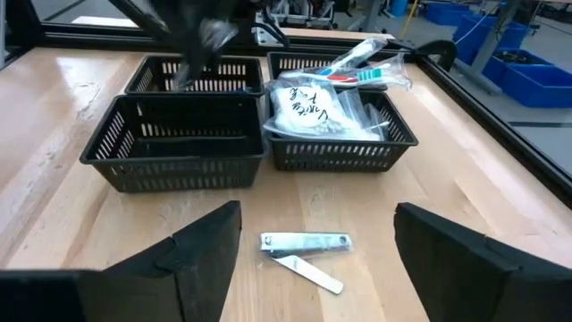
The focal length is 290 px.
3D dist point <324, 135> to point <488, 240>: 22.4 centimetres
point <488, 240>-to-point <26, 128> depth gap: 26.4 centimetres
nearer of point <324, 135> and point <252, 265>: point <252, 265>
